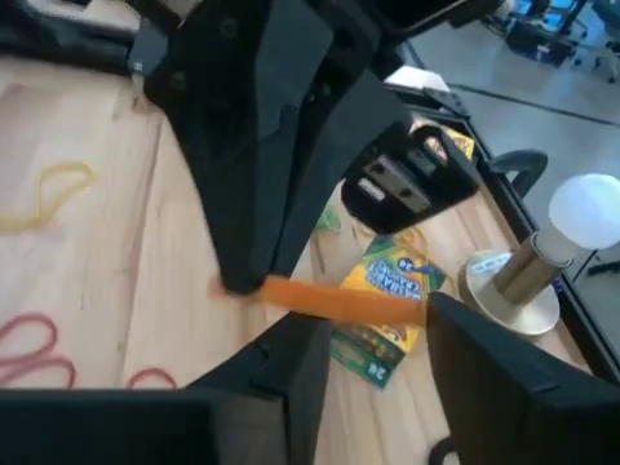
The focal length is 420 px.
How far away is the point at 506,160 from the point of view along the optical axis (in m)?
0.51

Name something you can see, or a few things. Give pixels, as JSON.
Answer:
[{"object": "band", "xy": [340, 300]}]

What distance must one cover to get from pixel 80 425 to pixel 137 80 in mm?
497

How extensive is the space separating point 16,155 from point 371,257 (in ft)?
1.01

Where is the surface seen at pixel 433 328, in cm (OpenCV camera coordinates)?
(3.0, 2.3, 9.8)

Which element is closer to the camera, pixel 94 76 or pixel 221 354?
pixel 221 354

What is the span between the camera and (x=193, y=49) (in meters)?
0.12

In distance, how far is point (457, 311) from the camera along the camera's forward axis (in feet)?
0.28

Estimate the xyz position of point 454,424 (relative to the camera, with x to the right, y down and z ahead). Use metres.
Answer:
(0.030, 0.040, 0.085)

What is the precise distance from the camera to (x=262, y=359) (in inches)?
2.68

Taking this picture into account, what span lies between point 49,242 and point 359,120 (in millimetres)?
282

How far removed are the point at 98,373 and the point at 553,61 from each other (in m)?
4.88

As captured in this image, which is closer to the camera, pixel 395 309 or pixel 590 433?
pixel 590 433

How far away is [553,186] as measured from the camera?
2298mm

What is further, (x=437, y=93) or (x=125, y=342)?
(x=437, y=93)

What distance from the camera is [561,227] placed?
301 millimetres

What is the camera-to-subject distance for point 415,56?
10.057ft

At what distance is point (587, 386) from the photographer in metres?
0.06
